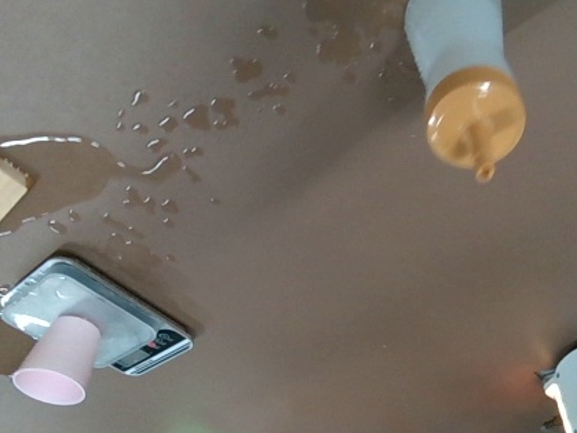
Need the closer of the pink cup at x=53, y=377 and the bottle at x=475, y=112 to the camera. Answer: bottle
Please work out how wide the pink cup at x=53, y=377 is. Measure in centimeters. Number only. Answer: 6.7
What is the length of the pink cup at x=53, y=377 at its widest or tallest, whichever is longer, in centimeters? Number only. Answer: 10.1
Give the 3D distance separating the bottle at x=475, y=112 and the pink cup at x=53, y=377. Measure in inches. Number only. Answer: 21.0
